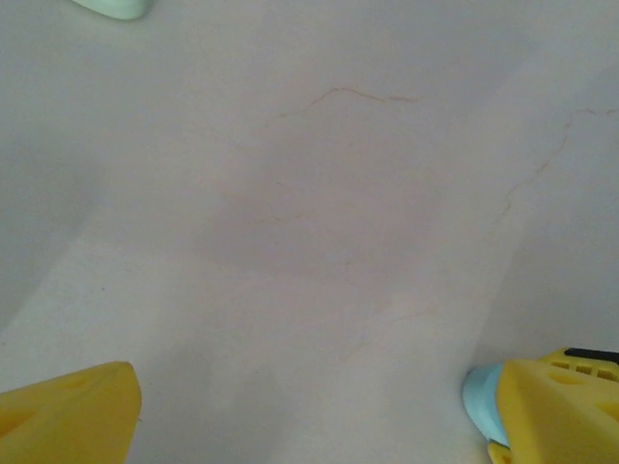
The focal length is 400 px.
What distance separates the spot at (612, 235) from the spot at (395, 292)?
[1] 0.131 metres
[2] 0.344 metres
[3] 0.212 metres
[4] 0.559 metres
3
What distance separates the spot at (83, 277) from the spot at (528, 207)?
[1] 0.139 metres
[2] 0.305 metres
2
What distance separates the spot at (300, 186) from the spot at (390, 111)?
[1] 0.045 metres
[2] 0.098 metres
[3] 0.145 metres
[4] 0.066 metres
2
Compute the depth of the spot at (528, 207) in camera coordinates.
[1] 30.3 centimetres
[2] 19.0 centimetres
1
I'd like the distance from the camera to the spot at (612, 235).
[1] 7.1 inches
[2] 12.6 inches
2
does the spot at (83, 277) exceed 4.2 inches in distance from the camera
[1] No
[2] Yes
2
